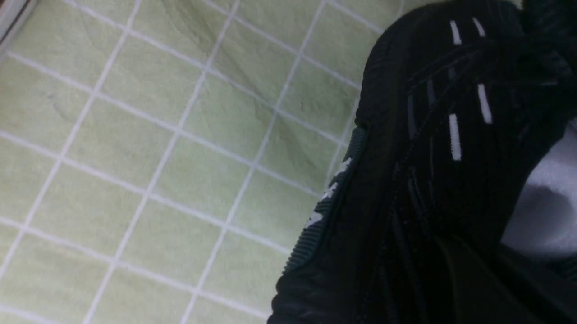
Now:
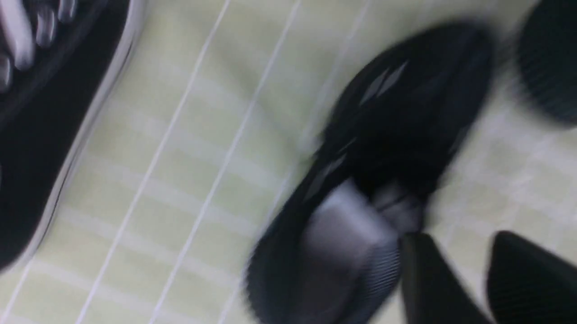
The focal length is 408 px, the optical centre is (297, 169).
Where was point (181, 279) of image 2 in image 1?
[116, 295]
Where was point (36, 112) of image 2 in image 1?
out of view
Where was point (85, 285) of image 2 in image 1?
out of view
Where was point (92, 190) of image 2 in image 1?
out of view
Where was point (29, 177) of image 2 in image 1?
out of view
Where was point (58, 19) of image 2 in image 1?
out of view
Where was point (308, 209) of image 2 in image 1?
moved
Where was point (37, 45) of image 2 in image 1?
out of view
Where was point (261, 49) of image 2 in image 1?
out of view
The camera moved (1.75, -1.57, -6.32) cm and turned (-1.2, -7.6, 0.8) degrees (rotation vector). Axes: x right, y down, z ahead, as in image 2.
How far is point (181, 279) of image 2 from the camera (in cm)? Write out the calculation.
Match in image 1: (116, 295)
Lens distortion: small
Corrected for the turn = (116, 295) rotated by (1.2, 7.6, -0.8) degrees = (180, 282)
Parallax in y = 282 − 279 = 3 px, too small to triangulate
Depth by eye ≈ 30.6 cm
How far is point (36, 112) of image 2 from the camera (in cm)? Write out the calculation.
Match in image 1: out of view, so can't triangulate
Depth by eye ≈ 24.4 cm
